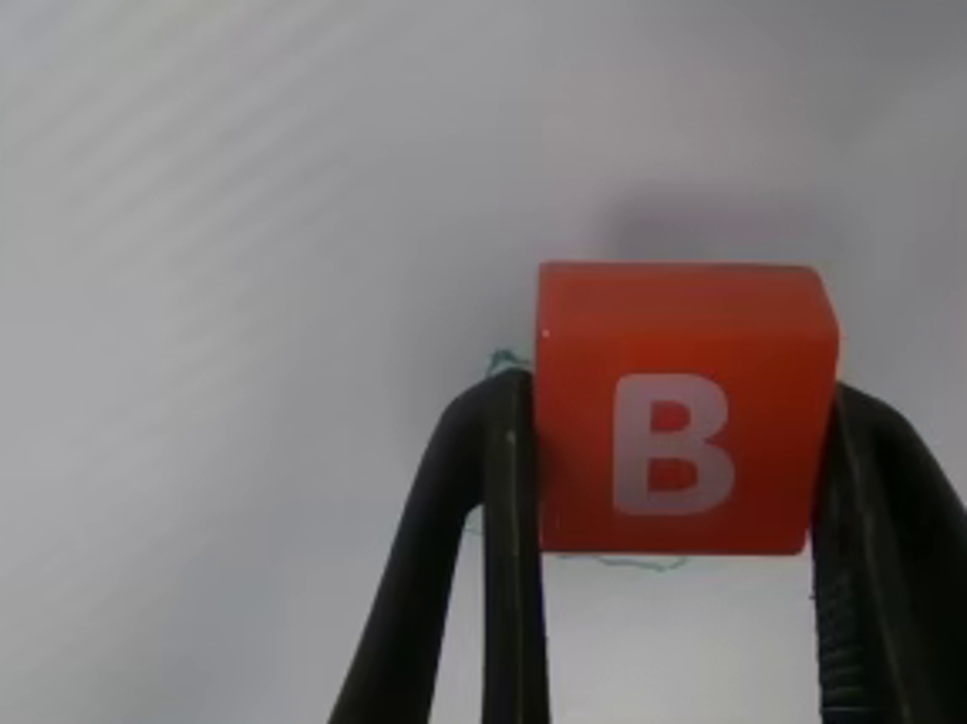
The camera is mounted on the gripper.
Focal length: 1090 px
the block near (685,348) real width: 3 centimetres
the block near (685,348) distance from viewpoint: 11 centimetres
